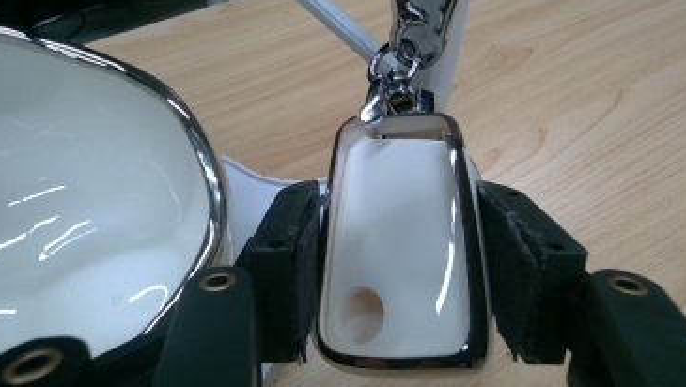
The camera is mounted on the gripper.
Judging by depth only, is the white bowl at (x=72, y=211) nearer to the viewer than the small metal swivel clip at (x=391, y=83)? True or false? false
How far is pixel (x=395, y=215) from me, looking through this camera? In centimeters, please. 9.3 centimeters
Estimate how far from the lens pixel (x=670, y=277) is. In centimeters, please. 18.1 centimeters
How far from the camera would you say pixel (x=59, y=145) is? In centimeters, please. 16.1 centimeters
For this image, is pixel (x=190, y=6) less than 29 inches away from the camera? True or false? false
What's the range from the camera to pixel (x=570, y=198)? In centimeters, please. 20.8 centimeters
